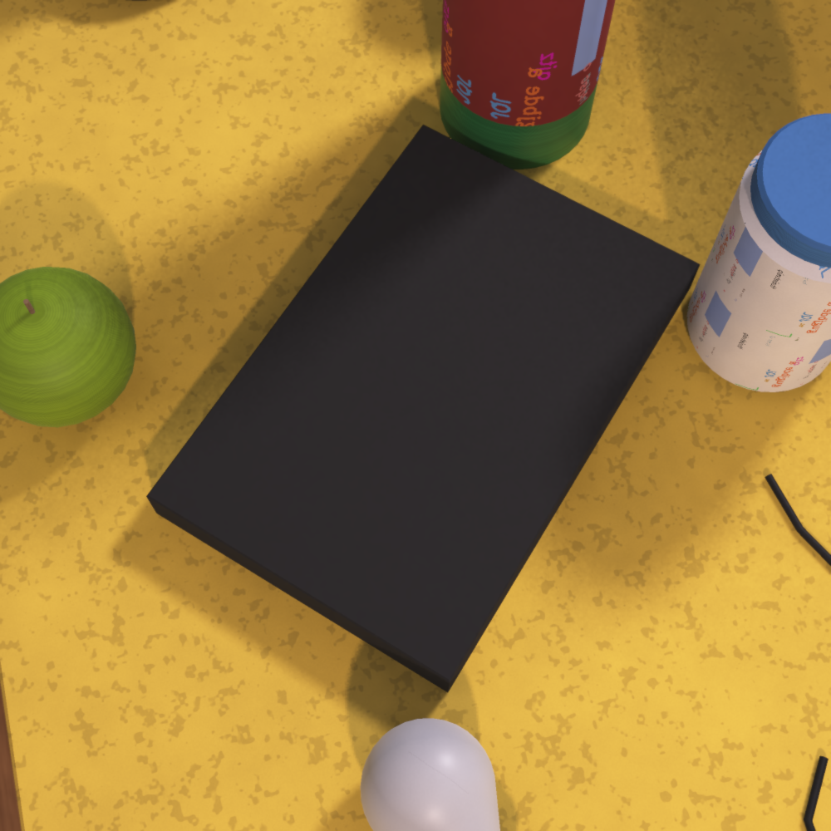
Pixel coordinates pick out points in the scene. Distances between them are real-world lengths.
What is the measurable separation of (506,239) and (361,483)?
0.155 meters

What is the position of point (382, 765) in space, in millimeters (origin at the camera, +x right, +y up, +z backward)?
(-14, -147, -509)

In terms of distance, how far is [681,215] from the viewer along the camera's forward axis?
2.218 ft

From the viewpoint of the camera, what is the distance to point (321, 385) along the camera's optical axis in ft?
1.984

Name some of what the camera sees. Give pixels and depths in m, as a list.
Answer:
- box (426, 402): 0.601 m

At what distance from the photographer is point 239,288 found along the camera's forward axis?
657 mm

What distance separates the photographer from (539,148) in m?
0.672

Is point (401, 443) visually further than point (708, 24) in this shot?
No

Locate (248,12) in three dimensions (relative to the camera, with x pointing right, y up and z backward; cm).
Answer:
(-10.1, 24.4, -73.3)

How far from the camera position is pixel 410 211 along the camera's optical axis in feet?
2.117

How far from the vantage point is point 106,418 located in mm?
627

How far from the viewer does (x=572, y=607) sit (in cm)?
58.7

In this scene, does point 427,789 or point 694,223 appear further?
point 694,223

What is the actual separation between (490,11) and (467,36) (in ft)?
0.096

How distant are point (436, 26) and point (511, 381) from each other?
252 millimetres

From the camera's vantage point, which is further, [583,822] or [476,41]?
[476,41]

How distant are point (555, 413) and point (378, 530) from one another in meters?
0.106

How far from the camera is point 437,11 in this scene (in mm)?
734
